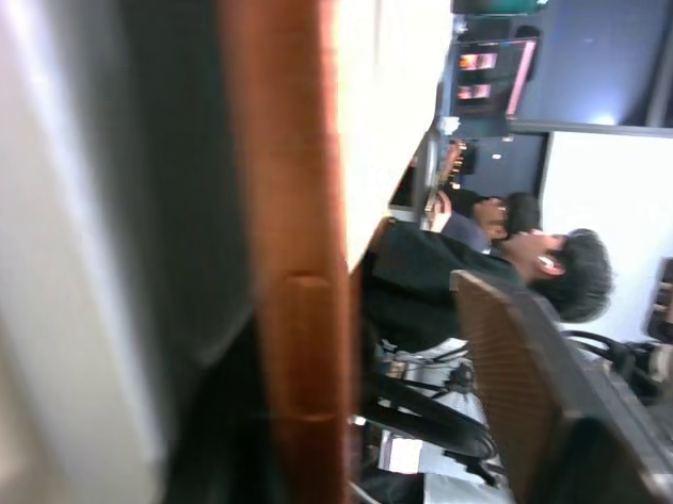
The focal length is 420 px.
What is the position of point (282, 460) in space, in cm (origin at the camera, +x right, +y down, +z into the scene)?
(-0.8, 3.2, 6.3)

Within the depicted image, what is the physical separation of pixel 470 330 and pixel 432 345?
31.48 inches

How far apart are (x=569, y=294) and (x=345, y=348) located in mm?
958

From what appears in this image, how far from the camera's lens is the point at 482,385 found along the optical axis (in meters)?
0.088

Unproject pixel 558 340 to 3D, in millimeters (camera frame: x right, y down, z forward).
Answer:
(36, 14, 67)

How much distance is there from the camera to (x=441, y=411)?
751 mm

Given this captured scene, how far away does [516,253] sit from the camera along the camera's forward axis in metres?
0.934

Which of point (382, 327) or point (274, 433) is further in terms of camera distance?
point (382, 327)

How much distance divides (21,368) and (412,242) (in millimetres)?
812

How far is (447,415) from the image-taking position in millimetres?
742

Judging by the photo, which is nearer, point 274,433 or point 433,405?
point 274,433

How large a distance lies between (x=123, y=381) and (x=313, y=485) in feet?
0.110

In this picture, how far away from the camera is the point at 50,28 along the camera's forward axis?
2.01 inches

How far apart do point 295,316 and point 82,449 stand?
4.6 centimetres

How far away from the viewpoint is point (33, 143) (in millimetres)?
54

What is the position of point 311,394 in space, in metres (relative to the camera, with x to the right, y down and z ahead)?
(-0.004, 0.021, 0.061)

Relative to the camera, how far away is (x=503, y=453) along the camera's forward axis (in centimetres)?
7.7

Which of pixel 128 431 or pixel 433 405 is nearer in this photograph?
pixel 128 431

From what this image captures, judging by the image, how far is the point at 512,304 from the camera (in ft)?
0.254

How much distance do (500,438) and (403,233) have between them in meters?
0.789

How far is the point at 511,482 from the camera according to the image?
7.4cm
